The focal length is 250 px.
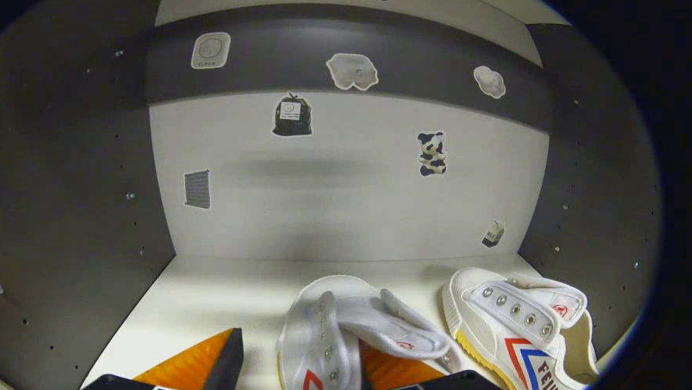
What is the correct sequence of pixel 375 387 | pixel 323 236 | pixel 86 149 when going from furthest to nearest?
1. pixel 323 236
2. pixel 86 149
3. pixel 375 387

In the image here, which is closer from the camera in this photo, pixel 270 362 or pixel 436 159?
pixel 270 362

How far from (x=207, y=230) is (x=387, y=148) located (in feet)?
0.738

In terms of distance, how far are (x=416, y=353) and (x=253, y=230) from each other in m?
0.223

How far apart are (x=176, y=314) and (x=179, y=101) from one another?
0.780 ft

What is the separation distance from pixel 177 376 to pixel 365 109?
26.9cm

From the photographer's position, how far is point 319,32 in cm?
19.9

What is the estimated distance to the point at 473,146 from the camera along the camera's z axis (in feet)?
0.877

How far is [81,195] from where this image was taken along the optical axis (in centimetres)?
9.9

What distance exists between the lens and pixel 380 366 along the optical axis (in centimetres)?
8.8

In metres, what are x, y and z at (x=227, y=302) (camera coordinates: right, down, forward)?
(-0.103, 0.110, 0.186)

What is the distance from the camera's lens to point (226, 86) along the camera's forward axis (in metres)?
0.203

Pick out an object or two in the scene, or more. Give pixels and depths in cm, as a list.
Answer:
- cabinet shelf (203, 300): 18.1 cm

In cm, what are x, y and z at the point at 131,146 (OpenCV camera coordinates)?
(-18.7, -5.7, 15.8)

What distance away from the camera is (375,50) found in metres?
0.215

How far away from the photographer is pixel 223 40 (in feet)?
0.604

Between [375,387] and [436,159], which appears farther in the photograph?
[436,159]

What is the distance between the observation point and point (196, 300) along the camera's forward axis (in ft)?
0.584
